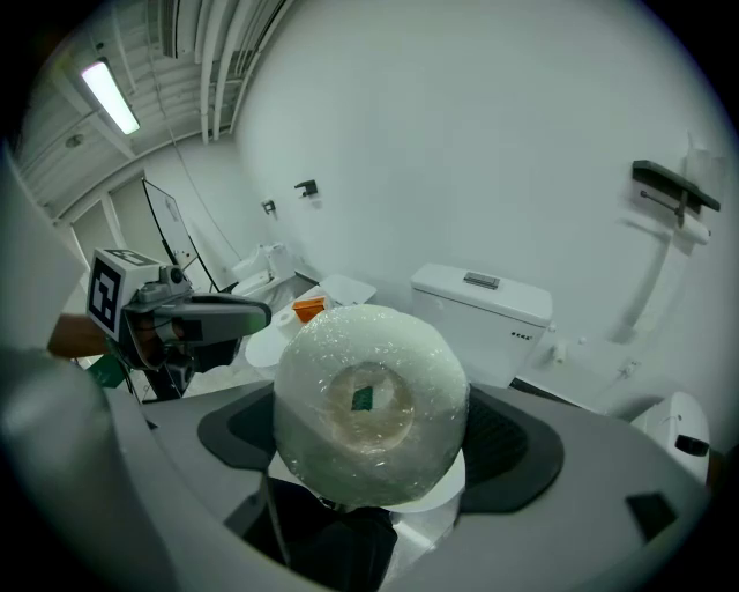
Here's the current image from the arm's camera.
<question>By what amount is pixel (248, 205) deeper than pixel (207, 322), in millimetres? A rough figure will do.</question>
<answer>2239</answer>
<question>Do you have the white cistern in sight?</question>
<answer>yep</answer>
